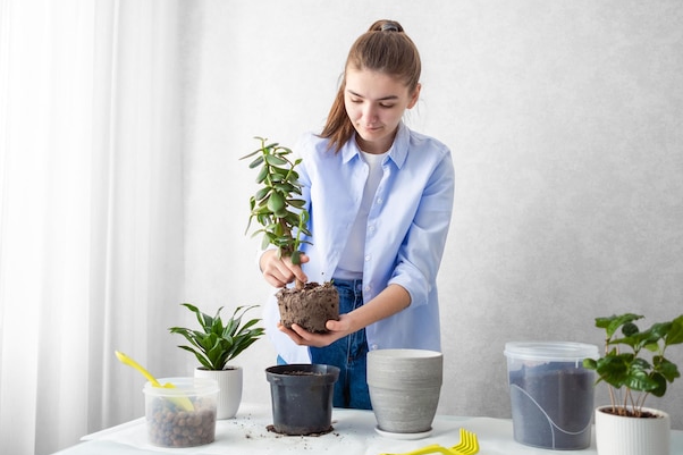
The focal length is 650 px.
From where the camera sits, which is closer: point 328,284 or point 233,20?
point 328,284

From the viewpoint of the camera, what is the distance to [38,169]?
2181 mm

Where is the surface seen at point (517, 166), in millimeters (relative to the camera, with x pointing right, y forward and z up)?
(679, 2492, 236)

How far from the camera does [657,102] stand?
2331 mm

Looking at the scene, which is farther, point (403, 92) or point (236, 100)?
point (236, 100)

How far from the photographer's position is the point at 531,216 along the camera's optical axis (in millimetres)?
2473

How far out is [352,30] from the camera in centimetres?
273

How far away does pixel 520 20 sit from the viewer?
98.3 inches

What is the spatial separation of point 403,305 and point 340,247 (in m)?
0.24

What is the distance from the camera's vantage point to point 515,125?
2.50 metres

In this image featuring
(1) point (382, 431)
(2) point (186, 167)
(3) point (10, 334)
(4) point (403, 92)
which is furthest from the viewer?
(2) point (186, 167)

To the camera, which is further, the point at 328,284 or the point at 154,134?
the point at 154,134

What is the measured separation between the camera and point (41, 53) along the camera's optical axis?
2.19 metres

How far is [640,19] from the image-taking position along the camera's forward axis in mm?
2355

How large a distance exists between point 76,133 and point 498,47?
1627 millimetres

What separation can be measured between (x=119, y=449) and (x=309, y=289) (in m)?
0.49

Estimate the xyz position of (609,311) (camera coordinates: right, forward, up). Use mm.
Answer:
(985, 2380, -308)

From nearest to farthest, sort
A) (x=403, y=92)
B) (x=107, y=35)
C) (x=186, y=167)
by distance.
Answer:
(x=403, y=92) < (x=107, y=35) < (x=186, y=167)

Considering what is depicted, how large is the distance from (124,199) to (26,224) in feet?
1.76

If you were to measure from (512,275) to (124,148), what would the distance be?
5.34 feet

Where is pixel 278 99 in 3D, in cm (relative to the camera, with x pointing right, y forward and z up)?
(-28, 283, 56)

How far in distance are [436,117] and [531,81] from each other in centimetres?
39

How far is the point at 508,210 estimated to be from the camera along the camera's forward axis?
98.6 inches
